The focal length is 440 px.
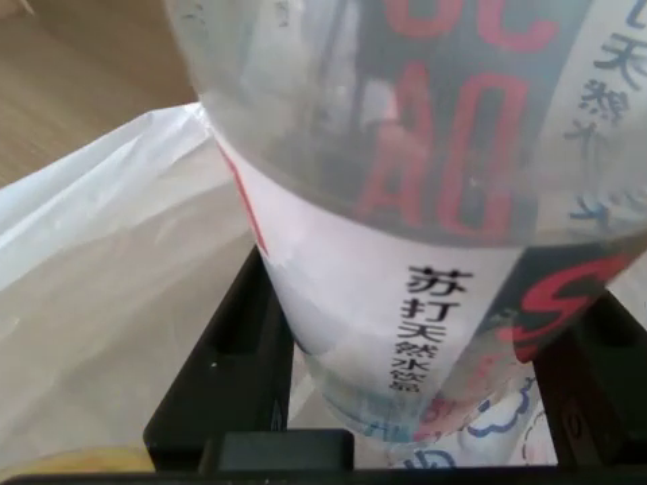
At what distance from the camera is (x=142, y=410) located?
0.771 ft

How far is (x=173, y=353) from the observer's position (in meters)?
0.248

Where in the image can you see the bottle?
(433,231)

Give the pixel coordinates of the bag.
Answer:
[69, 282]

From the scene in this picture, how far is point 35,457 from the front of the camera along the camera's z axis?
0.735ft

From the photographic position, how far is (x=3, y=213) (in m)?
0.196

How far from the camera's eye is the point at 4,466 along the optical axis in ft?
0.729
